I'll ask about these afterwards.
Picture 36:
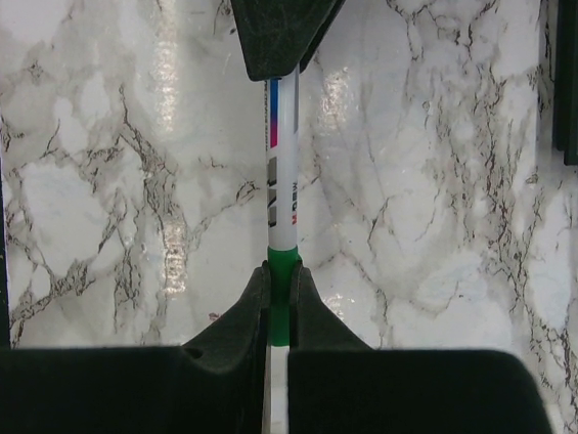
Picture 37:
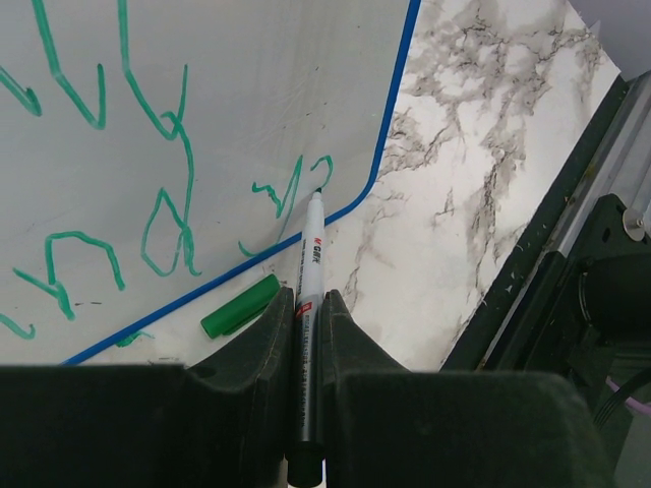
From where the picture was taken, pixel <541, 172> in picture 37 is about 0.32 meters away.
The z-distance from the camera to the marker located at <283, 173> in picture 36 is 0.13 meters.
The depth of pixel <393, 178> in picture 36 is 0.21 meters.
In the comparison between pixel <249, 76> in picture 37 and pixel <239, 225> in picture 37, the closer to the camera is pixel <249, 76> in picture 37.
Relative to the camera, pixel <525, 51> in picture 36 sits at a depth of 0.20 meters.
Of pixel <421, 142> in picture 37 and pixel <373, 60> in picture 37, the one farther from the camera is pixel <421, 142> in picture 37.
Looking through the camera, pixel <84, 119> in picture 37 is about 0.10 meters away.
